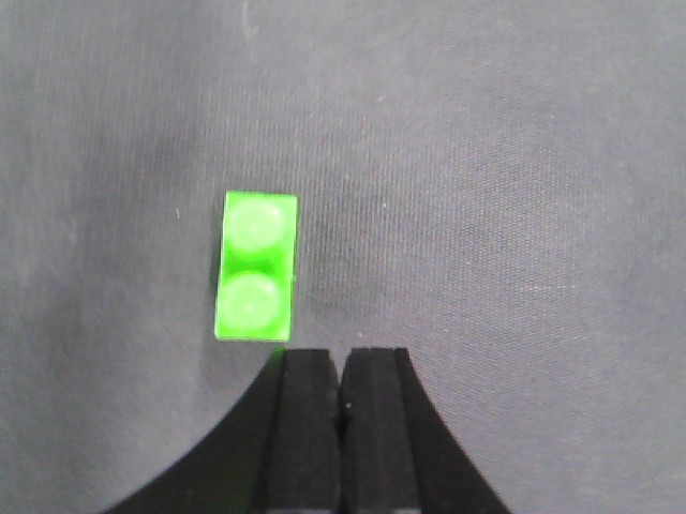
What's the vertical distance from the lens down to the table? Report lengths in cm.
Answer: 26.0 cm
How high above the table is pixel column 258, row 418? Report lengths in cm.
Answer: 17.1 cm
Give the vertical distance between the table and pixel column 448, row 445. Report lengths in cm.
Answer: 17.7 cm
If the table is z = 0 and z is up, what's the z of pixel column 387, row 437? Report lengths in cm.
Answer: 17.7 cm
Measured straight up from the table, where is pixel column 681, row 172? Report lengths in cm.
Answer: 0.0 cm
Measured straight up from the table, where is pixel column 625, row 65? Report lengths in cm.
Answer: 0.0 cm
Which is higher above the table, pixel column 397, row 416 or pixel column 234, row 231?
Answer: Pixel column 397, row 416
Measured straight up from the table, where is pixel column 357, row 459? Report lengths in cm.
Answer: 18.1 cm
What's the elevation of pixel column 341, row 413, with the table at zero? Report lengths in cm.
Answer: 16.8 cm
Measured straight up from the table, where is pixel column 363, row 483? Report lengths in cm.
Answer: 18.6 cm
